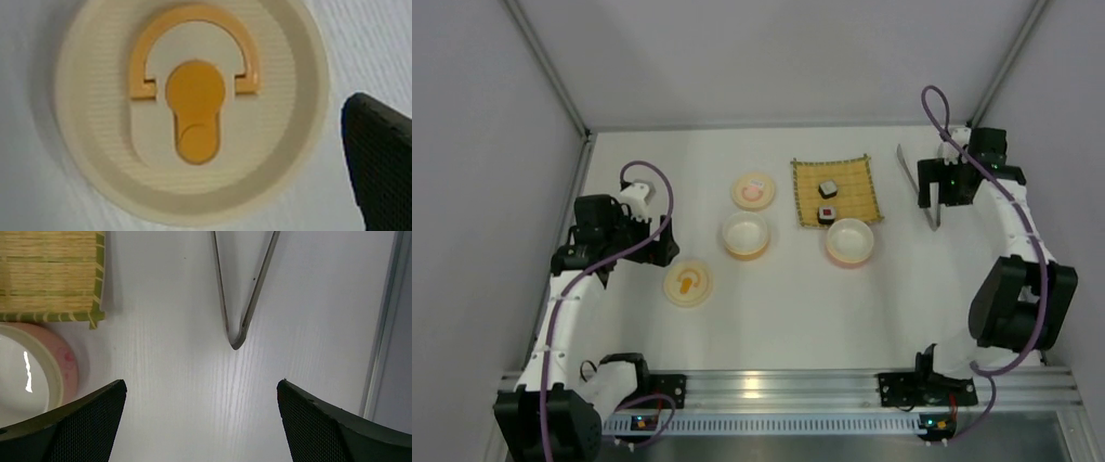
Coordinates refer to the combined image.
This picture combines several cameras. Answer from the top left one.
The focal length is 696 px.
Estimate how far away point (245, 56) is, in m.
0.287
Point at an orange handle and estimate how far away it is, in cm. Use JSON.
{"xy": [192, 109], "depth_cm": 28.3}
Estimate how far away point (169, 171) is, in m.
0.287
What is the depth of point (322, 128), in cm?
29.2
